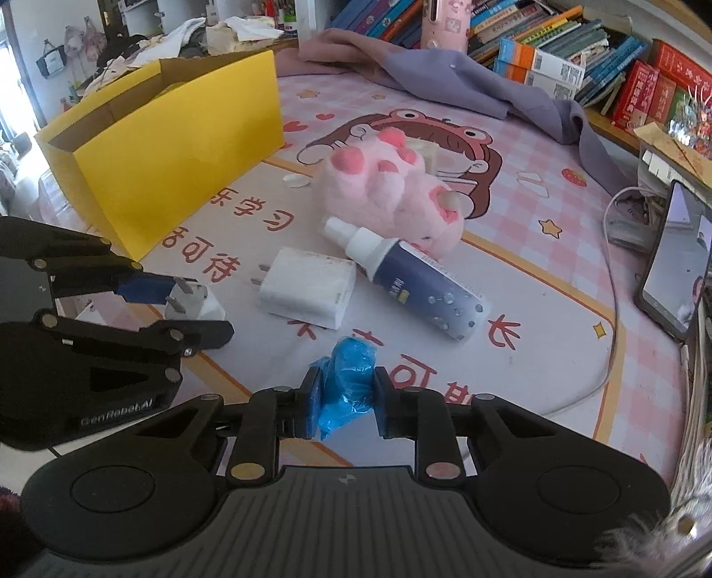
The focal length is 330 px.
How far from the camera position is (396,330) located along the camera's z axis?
210 millimetres

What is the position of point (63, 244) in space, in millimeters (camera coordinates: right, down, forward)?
(-146, -27, 124)

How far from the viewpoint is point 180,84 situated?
31.3 centimetres

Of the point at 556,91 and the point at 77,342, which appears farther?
the point at 556,91

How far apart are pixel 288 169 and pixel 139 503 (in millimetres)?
326

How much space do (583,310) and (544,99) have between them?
1.144ft

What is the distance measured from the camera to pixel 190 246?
0.854 feet

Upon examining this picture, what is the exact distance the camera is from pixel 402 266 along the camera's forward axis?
190mm

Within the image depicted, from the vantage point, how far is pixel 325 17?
1.777 feet

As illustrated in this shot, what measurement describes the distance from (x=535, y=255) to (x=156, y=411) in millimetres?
283

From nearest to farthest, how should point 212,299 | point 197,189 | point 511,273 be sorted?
point 212,299 < point 511,273 < point 197,189

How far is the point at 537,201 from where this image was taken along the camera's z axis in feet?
0.952

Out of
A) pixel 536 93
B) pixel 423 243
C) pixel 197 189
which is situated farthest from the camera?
pixel 536 93

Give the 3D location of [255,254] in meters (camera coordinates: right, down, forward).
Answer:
(-0.070, -0.032, 0.251)

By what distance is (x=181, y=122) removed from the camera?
0.223m

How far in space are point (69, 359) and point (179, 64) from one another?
16.72 inches

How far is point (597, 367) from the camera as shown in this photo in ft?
0.605

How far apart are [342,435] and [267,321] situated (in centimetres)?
9.0

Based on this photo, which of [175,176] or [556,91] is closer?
[175,176]

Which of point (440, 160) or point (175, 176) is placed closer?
point (175, 176)

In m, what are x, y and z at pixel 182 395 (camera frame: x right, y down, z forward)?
(-0.103, 0.062, 0.185)

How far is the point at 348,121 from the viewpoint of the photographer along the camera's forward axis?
0.386 m

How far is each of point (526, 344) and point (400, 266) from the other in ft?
0.342
